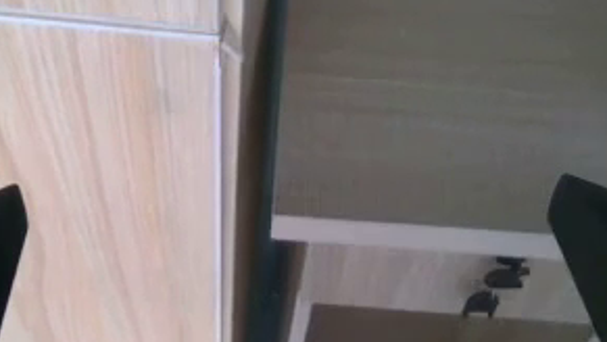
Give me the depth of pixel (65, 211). 54.1cm.
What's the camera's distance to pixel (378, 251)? 50.7cm.
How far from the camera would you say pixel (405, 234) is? 46.6cm.
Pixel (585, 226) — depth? 13.1cm.
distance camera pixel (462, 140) 51.4cm.
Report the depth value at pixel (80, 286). 64.3cm.
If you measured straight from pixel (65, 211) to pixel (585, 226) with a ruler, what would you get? 47.8cm.
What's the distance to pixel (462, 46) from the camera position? 58.0cm.
